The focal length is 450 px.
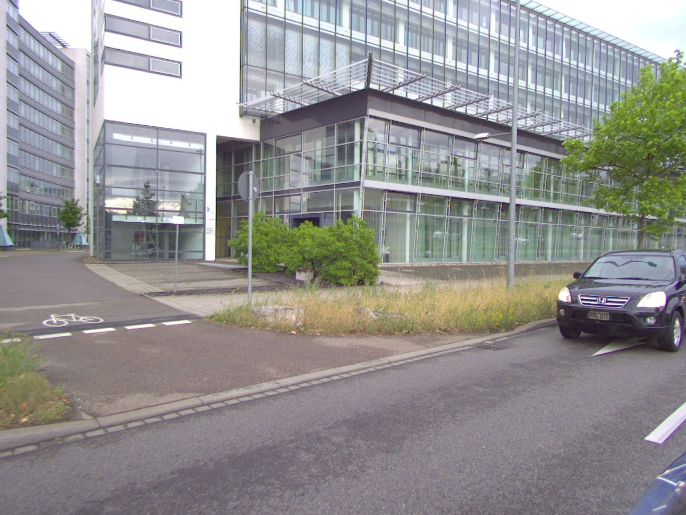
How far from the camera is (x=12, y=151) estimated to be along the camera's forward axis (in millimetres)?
56761

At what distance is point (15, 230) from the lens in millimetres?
61101

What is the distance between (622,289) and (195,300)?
9.03 m

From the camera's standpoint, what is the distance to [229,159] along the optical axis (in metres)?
33.7

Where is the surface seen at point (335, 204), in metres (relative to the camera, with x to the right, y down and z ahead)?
(-0.45, -2.78, 24.88)

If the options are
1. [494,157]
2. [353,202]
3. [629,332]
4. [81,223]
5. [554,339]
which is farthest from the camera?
[81,223]

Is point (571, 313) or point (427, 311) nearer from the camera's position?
point (571, 313)

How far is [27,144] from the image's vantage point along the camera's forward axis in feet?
211

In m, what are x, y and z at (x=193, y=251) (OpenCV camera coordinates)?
(-9.11, -0.34, 26.85)

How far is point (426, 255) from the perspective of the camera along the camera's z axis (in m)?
33.1

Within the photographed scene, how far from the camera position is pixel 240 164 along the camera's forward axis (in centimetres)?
3486

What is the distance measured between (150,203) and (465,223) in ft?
66.1

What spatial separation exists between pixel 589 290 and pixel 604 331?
0.69 meters

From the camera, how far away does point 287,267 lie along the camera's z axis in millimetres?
18332

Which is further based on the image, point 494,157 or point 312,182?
point 494,157

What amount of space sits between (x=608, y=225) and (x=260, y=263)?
34.4m

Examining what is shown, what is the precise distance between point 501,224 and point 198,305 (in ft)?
81.9

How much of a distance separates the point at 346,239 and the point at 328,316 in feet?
28.8

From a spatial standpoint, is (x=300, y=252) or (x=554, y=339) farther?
(x=300, y=252)

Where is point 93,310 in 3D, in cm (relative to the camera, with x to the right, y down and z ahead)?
(-531, 108, 926)

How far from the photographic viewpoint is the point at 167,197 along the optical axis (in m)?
26.3

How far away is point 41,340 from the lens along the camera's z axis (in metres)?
6.59

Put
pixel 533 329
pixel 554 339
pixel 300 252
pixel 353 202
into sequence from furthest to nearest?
1. pixel 353 202
2. pixel 300 252
3. pixel 533 329
4. pixel 554 339
